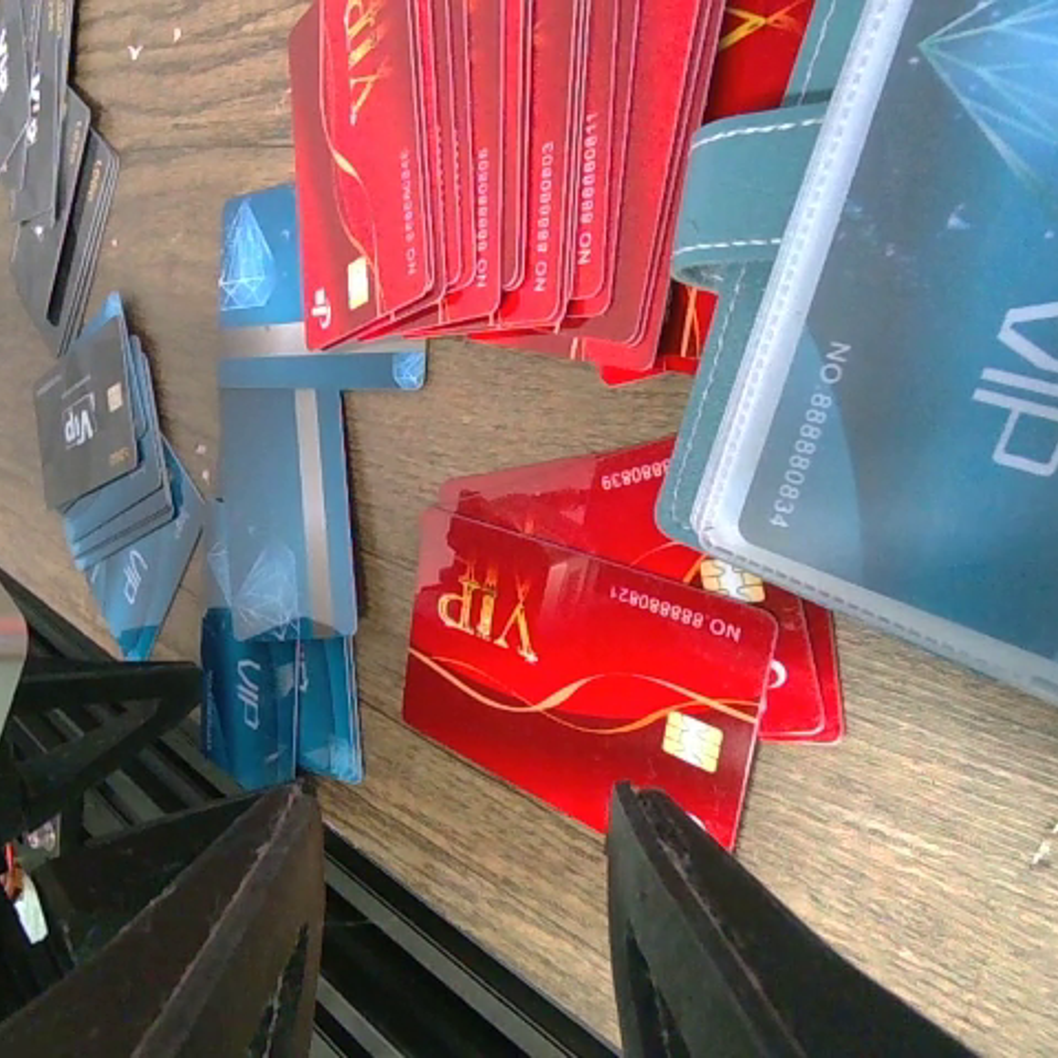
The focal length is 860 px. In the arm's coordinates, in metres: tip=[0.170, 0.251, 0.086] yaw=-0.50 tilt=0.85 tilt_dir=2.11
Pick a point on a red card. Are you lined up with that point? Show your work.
Red card: pixel (578, 673)
Spot straight below the gripper: (762, 717)
Gap right in the picture ≈ -0.037 m
Gap up in the picture ≈ 0.001 m
Picture right, in the arm's axes = (cos(yaw), sin(yaw)) = (cos(-0.50), sin(-0.50)) = (0.878, -0.479)
Picture up, in the arm's axes = (-sin(yaw), cos(yaw)) = (0.479, 0.878)
Move = gap right * picture right + gap up * picture up = -0.037 * (0.878, -0.479) + 0.001 * (0.479, 0.878) = (-0.032, 0.019) m
Target = tip + move = (0.170, 0.251) + (-0.032, 0.019) = (0.138, 0.270) m
Distance to move = sqrt((-0.032)^2 + 0.019^2) = 0.037 m
Lined up (within 0.02 m)? 0.037 >= 0.02, so no
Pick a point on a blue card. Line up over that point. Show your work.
Blue card: pixel (285, 435)
Spot straight below the gripper: (762, 717)
Gap right in the picture ≈ -0.133 m
Gap up in the picture ≈ 0.053 m
Picture right, in the arm's axes = (cos(yaw), sin(yaw)) = (cos(-0.50), sin(-0.50)) = (0.878, -0.479)
Picture up, in the arm's axes = (-sin(yaw), cos(yaw)) = (0.479, 0.878)
Move = gap right * picture right + gap up * picture up = -0.133 * (0.878, -0.479) + 0.053 * (0.479, 0.878) = (-0.091, 0.110) m
Target = tip + move = (0.170, 0.251) + (-0.091, 0.110) = (0.079, 0.361) m
Distance to move = sqrt((-0.091)^2 + 0.110^2) = 0.143 m
Lined up before the move (within 0.02 m)? 0.143 >= 0.02, so no
